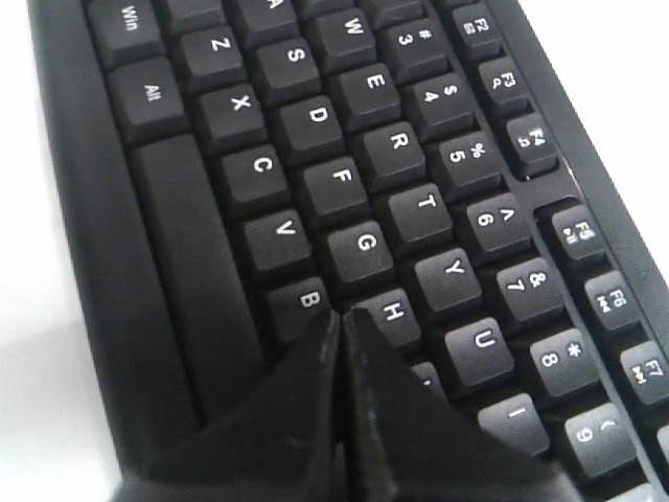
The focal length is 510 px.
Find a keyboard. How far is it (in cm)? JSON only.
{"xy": [275, 164], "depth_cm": 13.6}
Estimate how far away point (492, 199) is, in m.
0.139
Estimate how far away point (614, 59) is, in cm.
18.4
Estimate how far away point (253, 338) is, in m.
0.123
